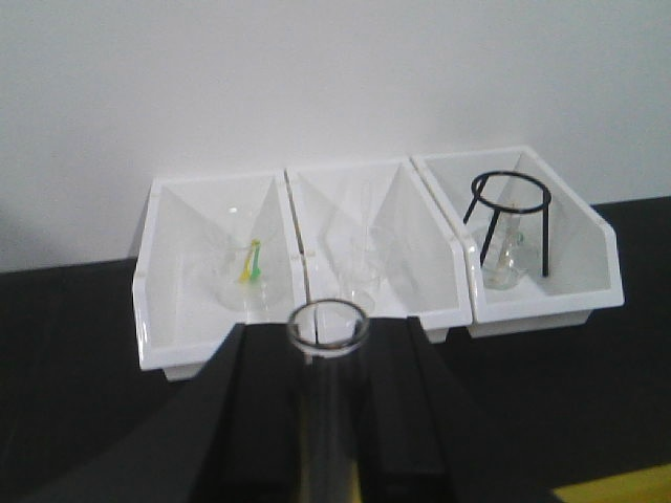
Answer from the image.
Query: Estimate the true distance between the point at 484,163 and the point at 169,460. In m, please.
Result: 0.651 meters
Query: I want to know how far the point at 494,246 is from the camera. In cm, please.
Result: 59.1 centimeters
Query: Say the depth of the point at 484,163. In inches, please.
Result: 26.3 inches
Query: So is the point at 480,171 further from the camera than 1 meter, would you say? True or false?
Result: False
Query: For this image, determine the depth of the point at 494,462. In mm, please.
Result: 71 millimeters
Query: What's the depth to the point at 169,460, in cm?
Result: 6.7 centimeters
